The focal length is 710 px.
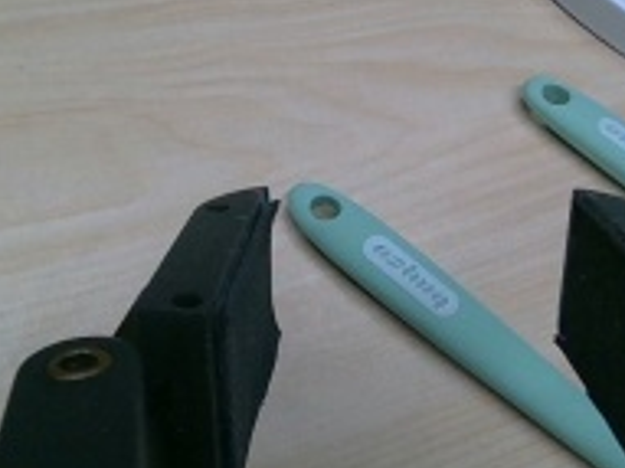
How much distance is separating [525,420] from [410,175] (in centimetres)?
6.5

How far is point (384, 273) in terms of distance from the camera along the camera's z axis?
15.3 cm

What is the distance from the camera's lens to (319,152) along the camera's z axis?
0.176 m

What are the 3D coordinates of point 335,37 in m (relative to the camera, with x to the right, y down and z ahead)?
(0.007, -0.054, 0.198)

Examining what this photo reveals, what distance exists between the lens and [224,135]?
0.175m

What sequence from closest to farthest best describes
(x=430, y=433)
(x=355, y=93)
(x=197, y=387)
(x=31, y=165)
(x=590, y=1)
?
(x=197, y=387)
(x=430, y=433)
(x=31, y=165)
(x=355, y=93)
(x=590, y=1)

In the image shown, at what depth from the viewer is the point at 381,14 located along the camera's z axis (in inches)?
8.10

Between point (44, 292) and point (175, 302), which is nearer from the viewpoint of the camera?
point (175, 302)

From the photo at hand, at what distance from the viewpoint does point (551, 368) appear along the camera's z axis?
0.147 meters

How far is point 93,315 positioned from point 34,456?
0.288ft

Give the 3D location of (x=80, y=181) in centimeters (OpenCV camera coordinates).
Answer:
(-5.1, -1.2, 16.4)

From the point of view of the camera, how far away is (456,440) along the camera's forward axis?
0.143 metres

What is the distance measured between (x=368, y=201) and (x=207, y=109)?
46mm

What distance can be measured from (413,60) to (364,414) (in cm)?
10.2

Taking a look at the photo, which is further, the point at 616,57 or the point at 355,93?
the point at 616,57

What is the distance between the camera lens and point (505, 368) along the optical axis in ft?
0.478

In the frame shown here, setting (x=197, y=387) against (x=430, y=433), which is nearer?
(x=197, y=387)

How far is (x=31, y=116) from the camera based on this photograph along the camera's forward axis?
6.74 inches

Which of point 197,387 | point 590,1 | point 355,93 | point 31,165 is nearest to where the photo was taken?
point 197,387

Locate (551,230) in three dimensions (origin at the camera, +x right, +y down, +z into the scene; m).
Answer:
(0.060, -0.001, 0.173)

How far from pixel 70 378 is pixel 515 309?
11.3 cm

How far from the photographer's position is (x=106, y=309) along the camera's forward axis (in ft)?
0.487

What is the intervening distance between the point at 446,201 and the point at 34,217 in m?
0.094
